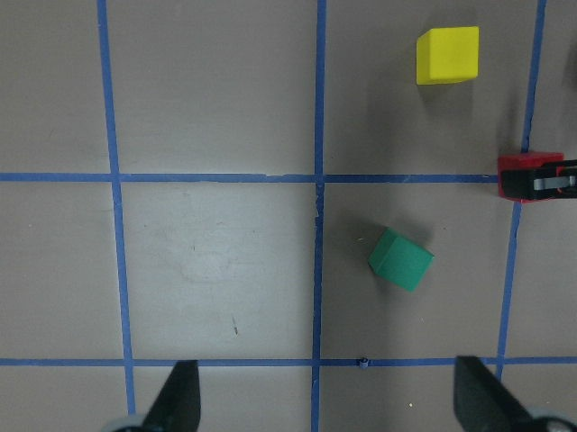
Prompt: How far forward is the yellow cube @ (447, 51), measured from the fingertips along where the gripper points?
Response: 28 centimeters

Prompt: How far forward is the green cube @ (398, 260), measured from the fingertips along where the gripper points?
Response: 30 centimeters

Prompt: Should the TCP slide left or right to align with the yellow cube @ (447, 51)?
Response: Right

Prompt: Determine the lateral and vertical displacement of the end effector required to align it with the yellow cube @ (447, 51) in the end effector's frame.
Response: 14 centimeters to the right; 19 centimeters up

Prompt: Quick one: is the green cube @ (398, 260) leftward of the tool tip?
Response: No

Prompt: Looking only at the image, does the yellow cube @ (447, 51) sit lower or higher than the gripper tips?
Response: Higher

